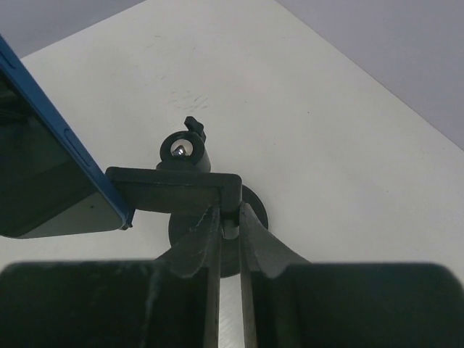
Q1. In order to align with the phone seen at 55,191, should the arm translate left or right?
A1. The phone seen at 55,191 lies to the gripper's left.

